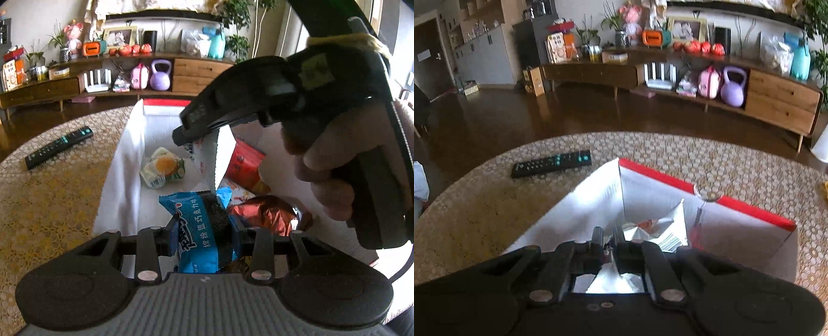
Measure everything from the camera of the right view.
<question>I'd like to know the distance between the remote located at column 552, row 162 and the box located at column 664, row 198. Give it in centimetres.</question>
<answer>24.5</answer>
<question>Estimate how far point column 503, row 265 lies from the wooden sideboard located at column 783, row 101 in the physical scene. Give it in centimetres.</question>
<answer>150.1</answer>
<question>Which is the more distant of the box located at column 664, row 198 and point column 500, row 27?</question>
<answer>point column 500, row 27</answer>
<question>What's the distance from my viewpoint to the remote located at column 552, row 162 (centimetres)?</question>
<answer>40.4</answer>
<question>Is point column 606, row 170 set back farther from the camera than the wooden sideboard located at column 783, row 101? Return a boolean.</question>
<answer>False</answer>
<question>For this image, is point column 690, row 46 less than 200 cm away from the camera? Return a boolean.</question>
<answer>True</answer>
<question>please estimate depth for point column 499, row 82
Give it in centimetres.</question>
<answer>276.1</answer>
